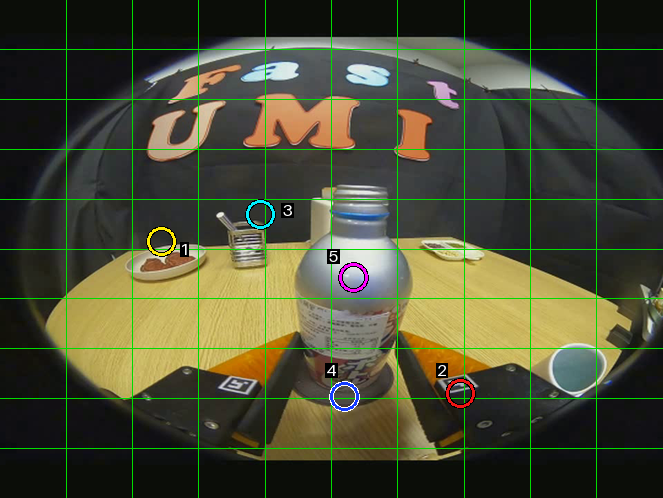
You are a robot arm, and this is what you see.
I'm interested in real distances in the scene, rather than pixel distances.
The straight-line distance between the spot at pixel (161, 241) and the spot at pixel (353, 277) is 74.7 cm.
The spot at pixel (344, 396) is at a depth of 13.2 cm.
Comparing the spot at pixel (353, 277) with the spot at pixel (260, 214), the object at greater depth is the spot at pixel (260, 214).
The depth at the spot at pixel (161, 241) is 58.5 cm.
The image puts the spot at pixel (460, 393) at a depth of 5.6 cm.
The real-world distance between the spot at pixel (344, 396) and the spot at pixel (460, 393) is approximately 10.6 cm.
